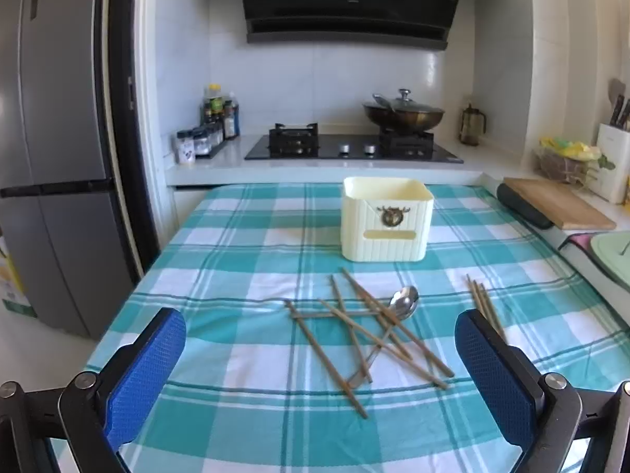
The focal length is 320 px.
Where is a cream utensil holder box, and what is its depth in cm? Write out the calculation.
Location: (386, 214)
Edges: (342, 218), (430, 221)
Size in pixels = sqrt((430 - 342)**2 + (221 - 218)**2) = 88 px
True size ~ 15.9 cm
Depth = focal length * true size / size in pixels = 320 * 15.9 / 88 = 57.8 cm
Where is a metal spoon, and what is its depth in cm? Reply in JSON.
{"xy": [403, 301], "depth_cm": 44.7}
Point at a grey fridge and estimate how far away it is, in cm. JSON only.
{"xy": [47, 211], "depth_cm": 92.0}
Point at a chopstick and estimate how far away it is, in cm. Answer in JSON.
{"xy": [316, 346], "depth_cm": 40.0}
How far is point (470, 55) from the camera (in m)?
1.291
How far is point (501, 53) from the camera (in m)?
1.053
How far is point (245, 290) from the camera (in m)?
0.506
